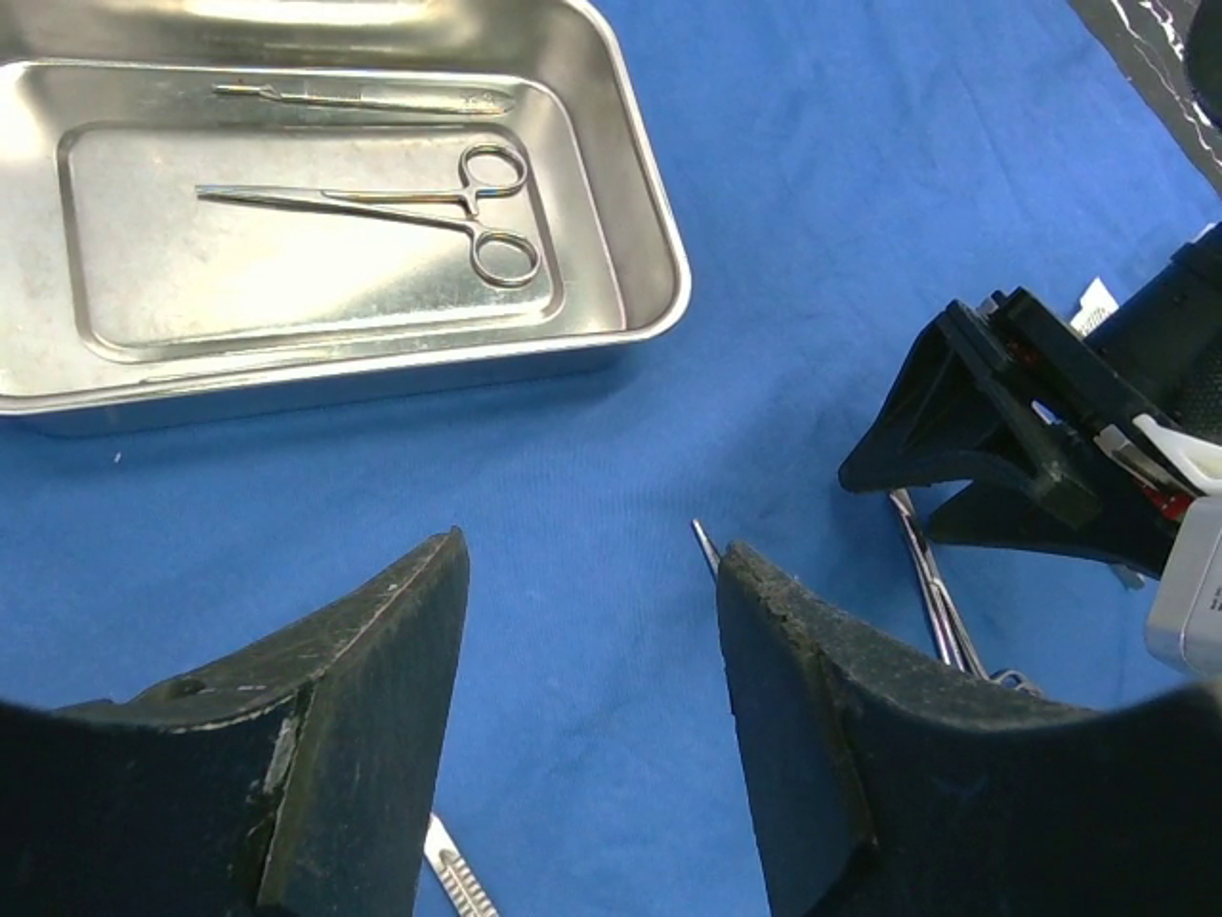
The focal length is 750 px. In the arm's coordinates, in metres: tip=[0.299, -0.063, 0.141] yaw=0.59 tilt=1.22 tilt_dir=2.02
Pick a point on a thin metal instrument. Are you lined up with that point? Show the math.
Thin metal instrument: pixel (455, 877)
Going straight down, the gripper lands at: (467, 622)
Error right in the image ≈ 0.000 m
Error up in the image ≈ -0.079 m
Image right, in the arm's axes = (cos(yaw), sin(yaw)) = (cos(0.59), sin(0.59)) = (0.831, 0.556)
Image up, in the arm's axes = (-sin(yaw), cos(yaw)) = (-0.556, 0.831)
Move = error right * image right + error up * image up = 0.000 * (0.831, 0.556) + (-0.079) * (-0.556, 0.831) = (0.044, -0.066) m
Target = tip + move = (0.299, -0.063) + (0.044, -0.066) = (0.343, -0.129) m
Length of the move = sqrt(0.044^2 + (-0.066)^2) = 0.079 m
Lined up (within 0.02 m)? 0.079 >= 0.02, so no
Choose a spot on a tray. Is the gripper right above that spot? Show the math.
Tray: pixel (163, 306)
Going straight down, the gripper lands at: (467, 622)
Error right in the image ≈ -0.113 m
Error up in the image ≈ 0.103 m
Image right, in the arm's axes = (cos(yaw), sin(yaw)) = (cos(0.59), sin(0.59)) = (0.831, 0.556)
Image up, in the arm's axes = (-sin(yaw), cos(yaw)) = (-0.556, 0.831)
Move = error right * image right + error up * image up = -0.113 * (0.831, 0.556) + 0.103 * (-0.556, 0.831) = (-0.151, 0.023) m
Target = tip + move = (0.299, -0.063) + (-0.151, 0.023) = (0.148, -0.040) m
Length of the move = sqrt((-0.151)^2 + 0.023^2) = 0.153 m
Lined up (within 0.02 m)? 0.153 >= 0.02, so no
